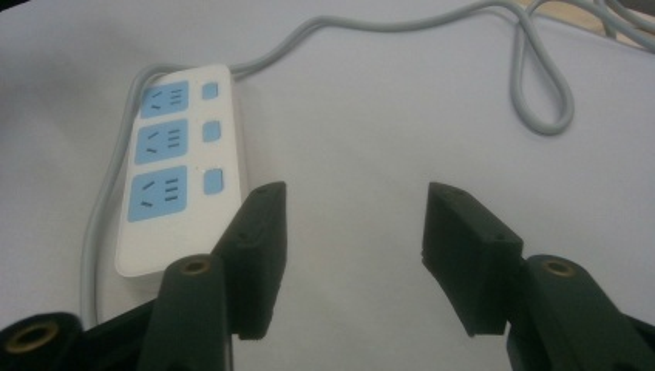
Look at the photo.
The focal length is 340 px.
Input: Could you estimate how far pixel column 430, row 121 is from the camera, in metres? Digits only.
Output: 0.257
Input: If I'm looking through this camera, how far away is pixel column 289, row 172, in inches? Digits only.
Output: 9.4
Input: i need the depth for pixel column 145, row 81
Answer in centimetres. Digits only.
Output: 25.1
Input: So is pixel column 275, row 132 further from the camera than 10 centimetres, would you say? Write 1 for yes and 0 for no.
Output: 1
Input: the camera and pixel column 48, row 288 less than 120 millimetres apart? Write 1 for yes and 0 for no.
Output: 0
